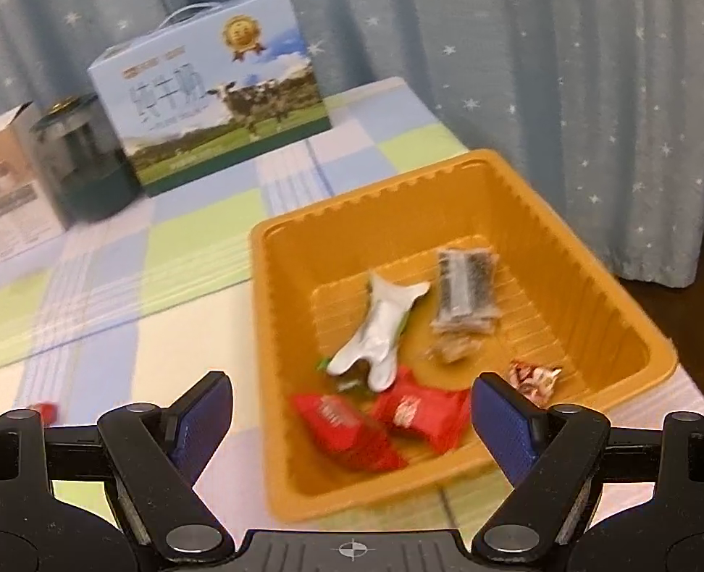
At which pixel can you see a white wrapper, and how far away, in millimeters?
(379, 331), 376 millimeters

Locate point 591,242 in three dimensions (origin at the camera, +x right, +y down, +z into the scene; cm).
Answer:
(61.4, -10.5, 129.8)

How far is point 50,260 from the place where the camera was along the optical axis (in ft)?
2.175

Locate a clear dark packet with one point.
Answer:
(465, 292)

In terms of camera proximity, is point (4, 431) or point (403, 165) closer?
point (4, 431)

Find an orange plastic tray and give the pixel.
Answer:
[280, 258]

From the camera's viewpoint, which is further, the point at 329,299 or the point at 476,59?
the point at 476,59

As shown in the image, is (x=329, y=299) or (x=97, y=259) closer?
(x=329, y=299)

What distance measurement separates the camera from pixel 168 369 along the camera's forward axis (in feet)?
1.456

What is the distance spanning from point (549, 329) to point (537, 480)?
1.033 feet

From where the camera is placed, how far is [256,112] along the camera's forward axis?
2.246ft

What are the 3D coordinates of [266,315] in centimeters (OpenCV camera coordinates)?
(-5.7, 2.0, 36.1)

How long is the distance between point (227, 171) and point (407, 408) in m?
0.488

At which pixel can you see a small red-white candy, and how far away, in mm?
[534, 378], 318 mm

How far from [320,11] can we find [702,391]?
1.143 metres

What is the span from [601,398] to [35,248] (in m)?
0.758

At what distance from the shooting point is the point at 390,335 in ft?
1.239

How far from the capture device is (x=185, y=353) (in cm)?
45.4

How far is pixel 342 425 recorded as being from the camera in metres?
0.291

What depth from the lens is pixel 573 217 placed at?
1253 mm

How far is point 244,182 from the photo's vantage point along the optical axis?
66.4cm
